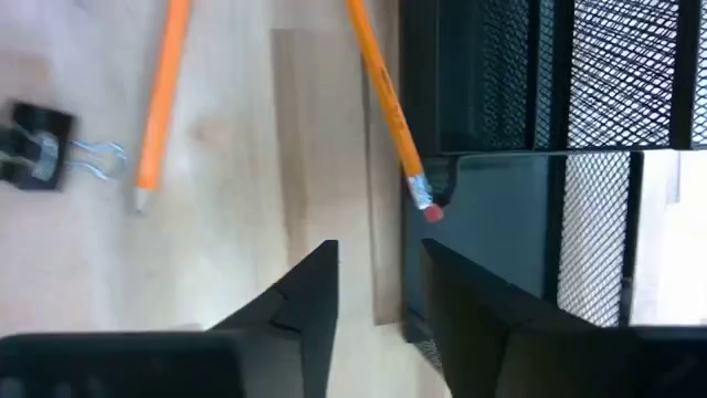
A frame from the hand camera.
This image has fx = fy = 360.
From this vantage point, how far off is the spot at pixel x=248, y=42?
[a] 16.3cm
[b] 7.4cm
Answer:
[a]
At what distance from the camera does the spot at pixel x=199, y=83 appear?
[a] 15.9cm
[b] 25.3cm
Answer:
[a]
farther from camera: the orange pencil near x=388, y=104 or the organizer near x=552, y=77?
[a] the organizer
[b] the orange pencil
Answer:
[a]
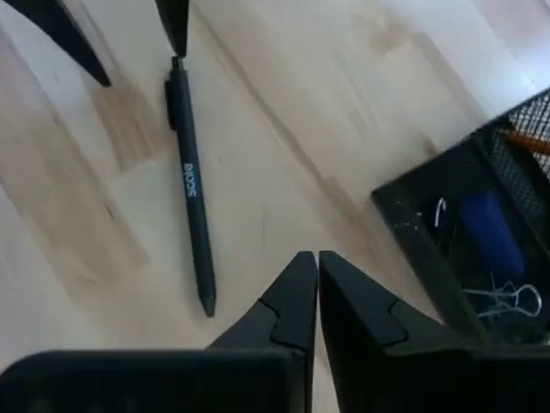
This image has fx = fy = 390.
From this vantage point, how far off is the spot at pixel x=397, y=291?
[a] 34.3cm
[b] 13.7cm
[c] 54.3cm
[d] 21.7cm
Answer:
[d]
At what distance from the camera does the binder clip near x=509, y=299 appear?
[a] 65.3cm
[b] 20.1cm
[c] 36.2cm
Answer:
[b]
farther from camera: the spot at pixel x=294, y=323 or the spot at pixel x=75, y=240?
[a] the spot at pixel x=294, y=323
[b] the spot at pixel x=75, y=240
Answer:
[b]
